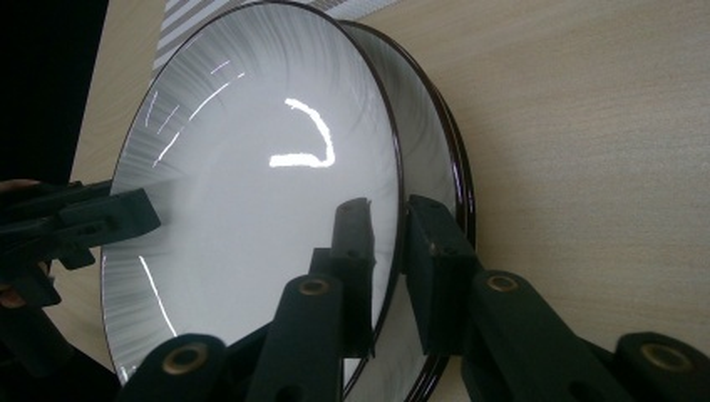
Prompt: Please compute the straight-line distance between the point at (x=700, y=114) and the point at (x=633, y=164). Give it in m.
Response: About 0.020 m

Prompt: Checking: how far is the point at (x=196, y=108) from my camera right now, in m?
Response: About 0.200 m

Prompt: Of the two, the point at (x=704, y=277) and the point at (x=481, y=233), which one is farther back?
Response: The point at (x=481, y=233)

